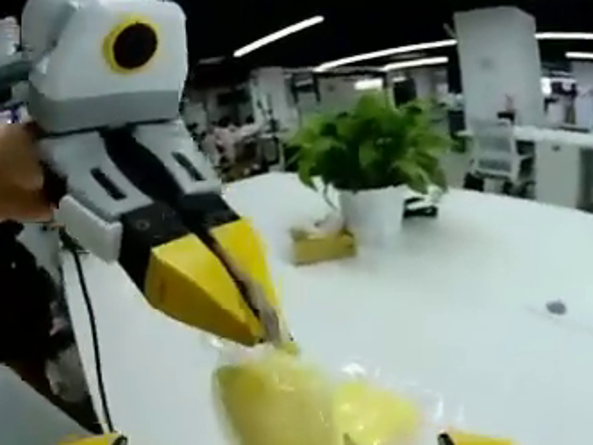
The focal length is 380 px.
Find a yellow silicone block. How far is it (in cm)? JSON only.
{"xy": [275, 397], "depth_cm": 13.2}
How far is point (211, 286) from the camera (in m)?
0.131
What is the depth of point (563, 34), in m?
3.554
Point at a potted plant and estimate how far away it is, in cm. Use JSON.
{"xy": [372, 151], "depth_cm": 66.6}
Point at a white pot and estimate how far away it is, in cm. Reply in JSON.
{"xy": [372, 213], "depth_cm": 76.0}
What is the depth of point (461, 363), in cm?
41.5
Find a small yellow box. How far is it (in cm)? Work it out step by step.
Position in the image: (333, 245)
Endpoints: (293, 246), (354, 246)
Size in the image = 354 - 293 = 61 px
Actual size ≈ 12.5 cm
Distance from the camera = focal length × actual size / size in the image = 380 × 12.5 / 61 = 77.9 cm
